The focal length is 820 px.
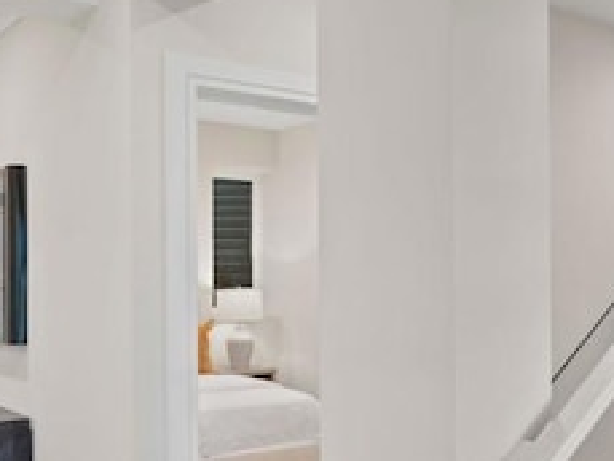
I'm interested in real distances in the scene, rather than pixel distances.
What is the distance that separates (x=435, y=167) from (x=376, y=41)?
32 centimetres

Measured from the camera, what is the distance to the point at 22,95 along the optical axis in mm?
3805

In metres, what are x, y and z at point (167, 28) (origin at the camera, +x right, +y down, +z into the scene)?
(-0.46, -0.68, 2.84)

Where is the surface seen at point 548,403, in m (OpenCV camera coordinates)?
(0.50, 0.36, 1.63)

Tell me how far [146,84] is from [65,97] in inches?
27.0

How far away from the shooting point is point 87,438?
3070mm

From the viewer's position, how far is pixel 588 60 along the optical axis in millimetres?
4075

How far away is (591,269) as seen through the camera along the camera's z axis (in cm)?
285

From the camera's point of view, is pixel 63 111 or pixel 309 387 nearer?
pixel 63 111

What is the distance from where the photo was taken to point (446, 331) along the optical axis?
149 cm

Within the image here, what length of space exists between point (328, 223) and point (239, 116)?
505 centimetres

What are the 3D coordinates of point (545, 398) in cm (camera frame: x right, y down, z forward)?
(49, 35, 163)

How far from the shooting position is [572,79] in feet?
13.1

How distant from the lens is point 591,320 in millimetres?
1891

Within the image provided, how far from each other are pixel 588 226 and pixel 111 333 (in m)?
2.07

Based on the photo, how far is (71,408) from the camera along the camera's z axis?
3.20m

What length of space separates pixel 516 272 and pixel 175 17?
1.73 m

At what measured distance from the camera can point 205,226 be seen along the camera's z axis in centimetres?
697

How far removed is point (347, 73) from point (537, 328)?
663 mm
